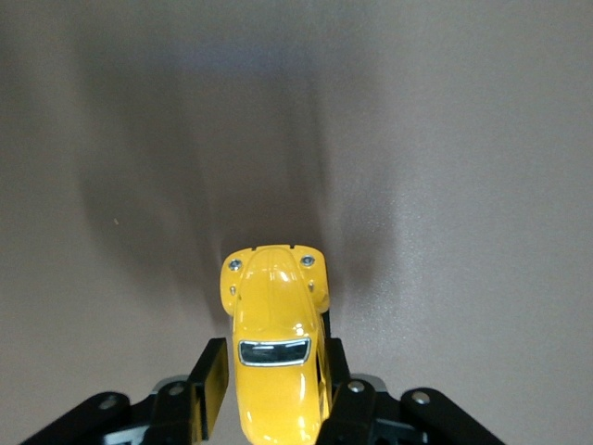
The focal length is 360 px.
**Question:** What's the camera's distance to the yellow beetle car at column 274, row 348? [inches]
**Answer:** 5.2 inches

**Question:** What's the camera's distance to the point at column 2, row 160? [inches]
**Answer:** 6.3 inches

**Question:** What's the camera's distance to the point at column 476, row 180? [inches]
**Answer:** 5.9 inches

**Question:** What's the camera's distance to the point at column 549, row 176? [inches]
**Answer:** 5.8 inches

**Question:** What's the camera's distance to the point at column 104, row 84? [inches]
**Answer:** 6.0 inches

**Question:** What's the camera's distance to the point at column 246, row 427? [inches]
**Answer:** 5.5 inches

